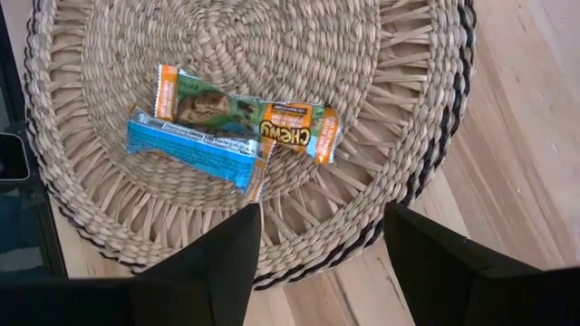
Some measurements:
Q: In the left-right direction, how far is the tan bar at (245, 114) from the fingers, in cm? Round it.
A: Left by 4 cm
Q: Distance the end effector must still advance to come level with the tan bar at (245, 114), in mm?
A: Roughly 97 mm
